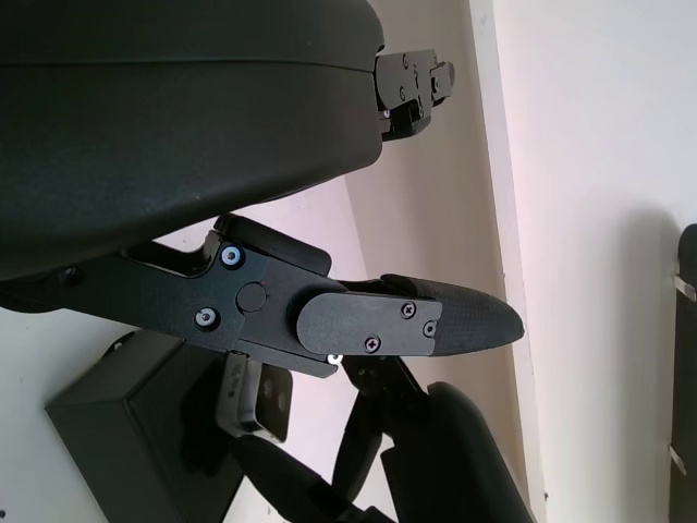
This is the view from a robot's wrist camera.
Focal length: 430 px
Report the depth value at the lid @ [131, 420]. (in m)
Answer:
0.129
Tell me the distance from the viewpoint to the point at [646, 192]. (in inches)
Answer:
16.5
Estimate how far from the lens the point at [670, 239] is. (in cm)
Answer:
43.3
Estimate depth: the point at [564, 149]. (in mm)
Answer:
417
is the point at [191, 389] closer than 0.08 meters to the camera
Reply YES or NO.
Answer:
NO
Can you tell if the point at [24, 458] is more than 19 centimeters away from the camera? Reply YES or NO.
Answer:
NO
